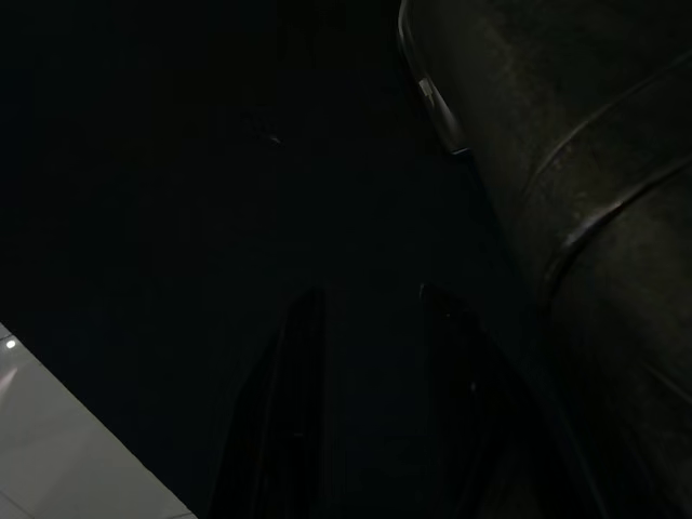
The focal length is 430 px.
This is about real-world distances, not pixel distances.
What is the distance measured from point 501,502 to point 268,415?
0.122 feet

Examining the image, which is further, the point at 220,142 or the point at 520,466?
the point at 220,142

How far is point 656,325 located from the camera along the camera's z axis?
0.095m

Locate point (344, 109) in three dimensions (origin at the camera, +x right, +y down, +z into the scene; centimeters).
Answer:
(-0.1, -8.6, 24.8)

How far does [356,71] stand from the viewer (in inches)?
9.90

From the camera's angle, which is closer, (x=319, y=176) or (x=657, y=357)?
(x=657, y=357)

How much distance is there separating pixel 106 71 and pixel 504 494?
259 millimetres

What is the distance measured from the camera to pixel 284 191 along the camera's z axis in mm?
238

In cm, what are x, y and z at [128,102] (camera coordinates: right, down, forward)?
(-11.6, -8.4, 22.7)

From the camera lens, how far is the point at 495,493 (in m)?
0.065

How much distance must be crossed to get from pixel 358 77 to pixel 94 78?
0.466 ft

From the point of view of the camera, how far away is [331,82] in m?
0.249

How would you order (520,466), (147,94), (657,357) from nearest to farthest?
(520,466), (657,357), (147,94)

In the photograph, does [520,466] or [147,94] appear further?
[147,94]

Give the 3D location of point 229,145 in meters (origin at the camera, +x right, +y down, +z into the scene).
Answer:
(-0.064, -0.063, 0.236)

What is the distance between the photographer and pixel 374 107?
0.249 metres

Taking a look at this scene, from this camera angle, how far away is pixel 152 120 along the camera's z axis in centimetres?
22.9

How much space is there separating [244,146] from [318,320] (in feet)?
0.570

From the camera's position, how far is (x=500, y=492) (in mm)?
65

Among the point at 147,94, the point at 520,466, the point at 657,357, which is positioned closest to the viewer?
the point at 520,466

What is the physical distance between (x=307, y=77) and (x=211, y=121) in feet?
0.199

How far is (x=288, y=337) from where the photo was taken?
0.269 feet

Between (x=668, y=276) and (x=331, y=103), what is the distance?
19.7 centimetres
